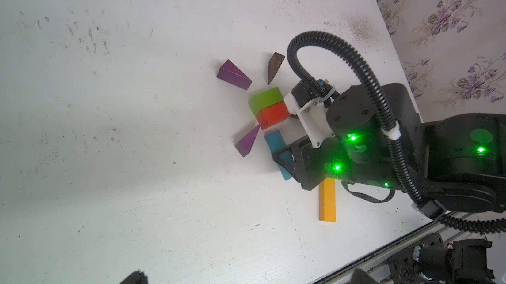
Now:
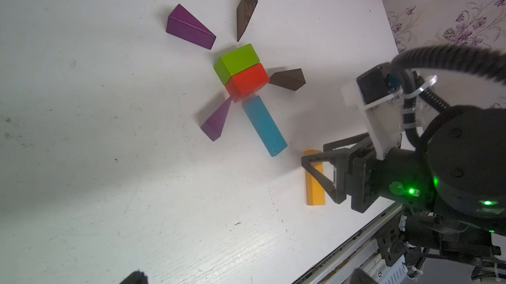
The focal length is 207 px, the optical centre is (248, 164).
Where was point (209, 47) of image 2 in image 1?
[246, 88]
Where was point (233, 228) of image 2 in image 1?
[254, 228]
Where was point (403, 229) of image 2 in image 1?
[416, 259]
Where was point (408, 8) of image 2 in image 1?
[422, 60]
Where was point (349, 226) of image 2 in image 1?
[359, 247]
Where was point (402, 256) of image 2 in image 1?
out of view
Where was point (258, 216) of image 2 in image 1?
[275, 222]
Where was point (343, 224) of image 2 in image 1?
[353, 244]
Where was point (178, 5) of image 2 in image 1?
[227, 60]
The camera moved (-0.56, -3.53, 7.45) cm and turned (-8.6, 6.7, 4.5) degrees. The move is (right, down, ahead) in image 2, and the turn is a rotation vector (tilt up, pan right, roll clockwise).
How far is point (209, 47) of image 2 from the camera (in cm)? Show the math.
Same point in image 1: (246, 88)
Lens distortion: small, but non-square pixels can throw off triangulation
Depth ~ 30.7 cm
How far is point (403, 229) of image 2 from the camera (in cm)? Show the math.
Same point in image 1: (416, 259)
Lens distortion: small, but non-square pixels can throw off triangulation
Depth ~ 44.7 cm
